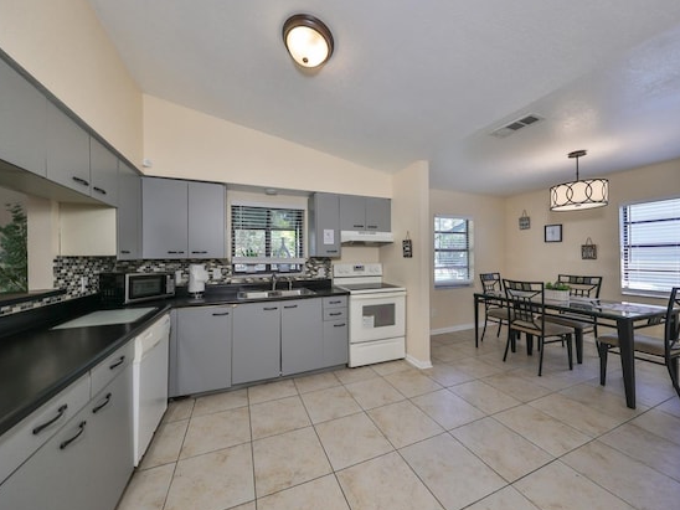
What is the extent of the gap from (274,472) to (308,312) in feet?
4.52

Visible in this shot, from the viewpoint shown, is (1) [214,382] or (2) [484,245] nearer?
(1) [214,382]

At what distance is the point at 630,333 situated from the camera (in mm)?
2335

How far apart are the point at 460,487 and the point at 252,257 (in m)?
2.70

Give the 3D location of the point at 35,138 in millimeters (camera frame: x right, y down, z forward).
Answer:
(-1452, -555, 1200)

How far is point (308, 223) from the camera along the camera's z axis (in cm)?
340

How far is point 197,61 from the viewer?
1.99 meters

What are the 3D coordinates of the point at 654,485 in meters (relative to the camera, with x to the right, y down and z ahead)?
(1.81, 1.33, 1.55)

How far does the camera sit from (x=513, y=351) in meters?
3.59

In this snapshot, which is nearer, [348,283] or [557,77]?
[557,77]

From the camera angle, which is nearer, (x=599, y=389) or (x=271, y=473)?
(x=271, y=473)

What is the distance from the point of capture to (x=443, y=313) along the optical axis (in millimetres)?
4508

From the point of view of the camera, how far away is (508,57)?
1624mm

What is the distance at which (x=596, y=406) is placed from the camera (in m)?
2.31

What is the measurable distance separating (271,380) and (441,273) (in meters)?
3.29

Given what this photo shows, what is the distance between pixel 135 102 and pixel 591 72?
3.54 m

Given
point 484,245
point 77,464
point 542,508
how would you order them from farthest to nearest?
point 484,245
point 542,508
point 77,464

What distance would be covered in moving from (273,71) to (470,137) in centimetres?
189

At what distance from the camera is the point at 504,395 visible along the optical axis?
8.19ft

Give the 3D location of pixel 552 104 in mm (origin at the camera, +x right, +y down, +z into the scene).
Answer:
(1616, -1144, 2028)

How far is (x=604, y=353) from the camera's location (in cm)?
272

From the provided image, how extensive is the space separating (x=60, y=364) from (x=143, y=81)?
246 centimetres

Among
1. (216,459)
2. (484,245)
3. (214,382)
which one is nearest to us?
(216,459)
